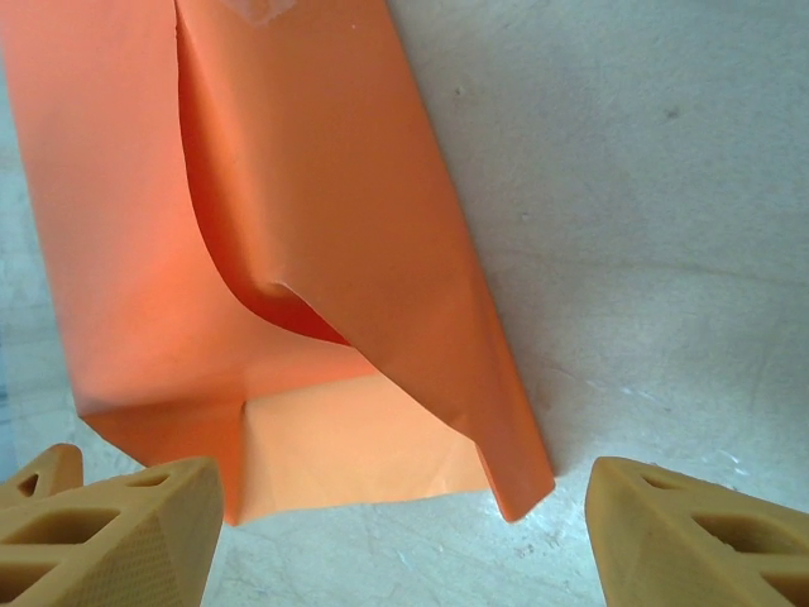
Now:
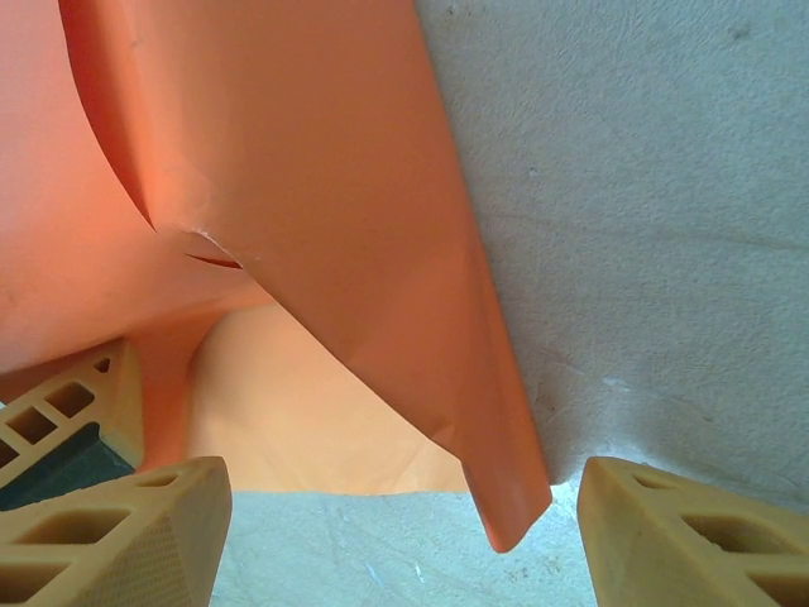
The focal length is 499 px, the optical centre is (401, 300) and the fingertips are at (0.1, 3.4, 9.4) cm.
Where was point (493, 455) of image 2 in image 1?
[498, 442]
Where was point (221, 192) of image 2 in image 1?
[295, 254]
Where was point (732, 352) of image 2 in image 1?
[682, 355]
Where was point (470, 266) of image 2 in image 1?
[477, 291]
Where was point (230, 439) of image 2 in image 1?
[283, 463]
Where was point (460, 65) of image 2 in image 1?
[466, 133]
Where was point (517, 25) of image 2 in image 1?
[509, 104]
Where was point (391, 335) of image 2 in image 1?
[414, 346]
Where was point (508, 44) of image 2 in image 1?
[503, 118]
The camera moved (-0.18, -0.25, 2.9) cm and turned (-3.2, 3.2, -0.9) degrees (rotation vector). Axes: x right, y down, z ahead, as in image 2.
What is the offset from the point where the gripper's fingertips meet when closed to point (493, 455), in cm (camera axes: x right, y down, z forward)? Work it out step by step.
Same point in image 1: (498, 442)
Lens distortion: small
With the camera's turn undone = (498, 442) rotated by (3.2, -3.2, 0.9) degrees = (466, 412)
Shift in y = 412 - 455 = -43 px
Pixels from centre = 412 - 300 = 112 px
Depth = (focal length * move down - pixels from centre * move ahead) / shift = (499 * (-0.25) - 112 * 2.9) / (-43) = (-124.75 - 324.8) / (-43) = -449.55 / (-43) = 10.5 cm
Right of the camera = (x - centre x) * depth / focal length = (493 - 401) * 10.5 / 499 = 1.9 cm
Down from the camera = (y - centre y) * depth / focal length = (455 - 300) * 10.5 / 499 = 3.3 cm
From the fingertips = (right, down, depth) - fingertips = (1.9, 3.3, 10.5) - (0.1, 3.4, 9.4) = (1.8, -0.1, 1.1) cm
Between the fingers? maybe
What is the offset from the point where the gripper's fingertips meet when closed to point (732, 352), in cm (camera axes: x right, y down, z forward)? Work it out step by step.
Same point in image 1: (682, 355)
Lens distortion: small
With the camera's turn undone = (682, 355) rotated by (3.2, -3.2, 0.9) degrees = (645, 330)
Shift in x = 645 - 732 = -87 px
Pixels from centre = 645 - 401 = 244 px
Depth = (focal length * move right - pixels from centre * move ahead) / shift = (499 * (-0.18) - 244 * 2.9) / (-87) = (-89.82 - 707.6) / (-87) = -797.42 / (-87) = 9.2 cm
Right of the camera = (x - centre x) * depth / focal length = (732 - 401) * 9.2 / 499 = 6.1 cm
Down from the camera = (y - centre y) * depth / focal length = (352 - 300) * 9.2 / 499 = 1.0 cm
From the fingertips = (right, down, depth) - fingertips = (6.1, 1.0, 9.2) - (0.1, 3.4, 9.4) = (6.0, -2.4, -0.2) cm
Between the fingers? no
